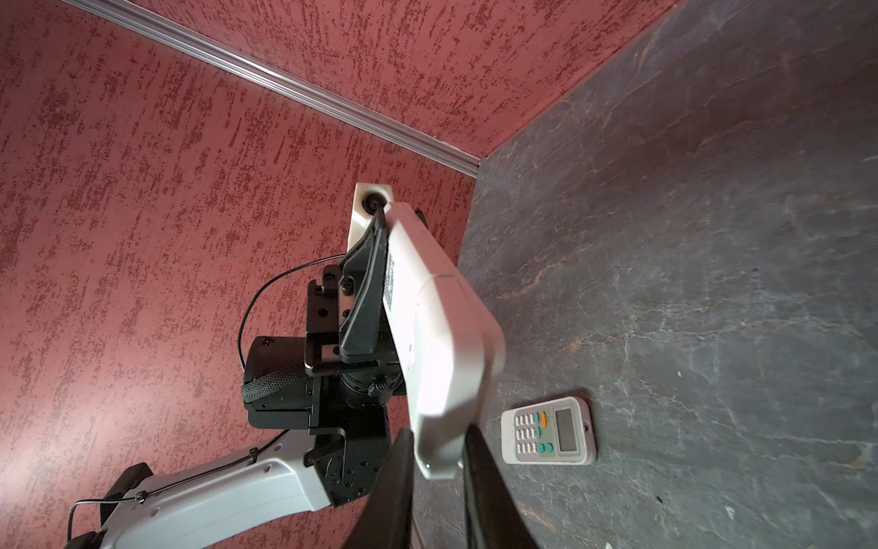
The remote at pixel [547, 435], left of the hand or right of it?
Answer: right
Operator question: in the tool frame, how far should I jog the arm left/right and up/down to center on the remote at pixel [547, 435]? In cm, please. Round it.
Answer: 12 right, 21 down
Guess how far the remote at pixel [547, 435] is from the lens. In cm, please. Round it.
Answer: 32
